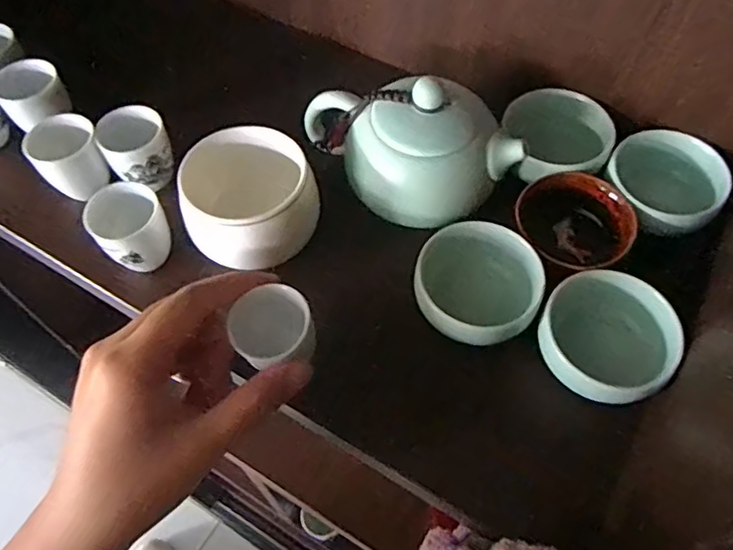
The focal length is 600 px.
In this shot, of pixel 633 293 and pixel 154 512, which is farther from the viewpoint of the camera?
pixel 633 293

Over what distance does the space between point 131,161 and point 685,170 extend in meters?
0.299

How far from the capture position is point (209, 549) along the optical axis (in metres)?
1.249

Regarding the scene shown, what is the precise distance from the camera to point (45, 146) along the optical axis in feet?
1.085

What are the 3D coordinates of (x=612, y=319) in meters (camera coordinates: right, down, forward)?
(0.113, 0.020, 0.273)

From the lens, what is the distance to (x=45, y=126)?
329 mm

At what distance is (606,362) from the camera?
0.893ft

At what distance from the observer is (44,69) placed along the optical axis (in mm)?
349

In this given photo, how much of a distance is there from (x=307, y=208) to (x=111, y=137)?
118 mm

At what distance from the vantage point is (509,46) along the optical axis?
347 mm

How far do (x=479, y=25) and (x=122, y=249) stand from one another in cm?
23.3

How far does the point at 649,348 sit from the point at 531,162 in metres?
0.115

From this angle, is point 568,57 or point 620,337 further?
point 568,57

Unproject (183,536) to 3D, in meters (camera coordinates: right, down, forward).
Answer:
(-0.385, 0.551, 1.253)

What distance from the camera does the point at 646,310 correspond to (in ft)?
0.872

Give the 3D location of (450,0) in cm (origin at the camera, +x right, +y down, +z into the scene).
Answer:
(4.8, -15.7, 34.1)

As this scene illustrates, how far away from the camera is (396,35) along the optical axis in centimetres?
37.9

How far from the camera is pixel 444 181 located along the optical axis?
0.992ft

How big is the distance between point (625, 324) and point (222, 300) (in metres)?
0.181

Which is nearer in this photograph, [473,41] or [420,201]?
[420,201]

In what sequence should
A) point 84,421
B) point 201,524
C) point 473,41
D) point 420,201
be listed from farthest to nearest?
point 201,524 > point 473,41 > point 420,201 > point 84,421

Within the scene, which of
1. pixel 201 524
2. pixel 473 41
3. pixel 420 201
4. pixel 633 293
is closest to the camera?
pixel 633 293

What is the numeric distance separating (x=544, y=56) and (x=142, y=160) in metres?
0.232
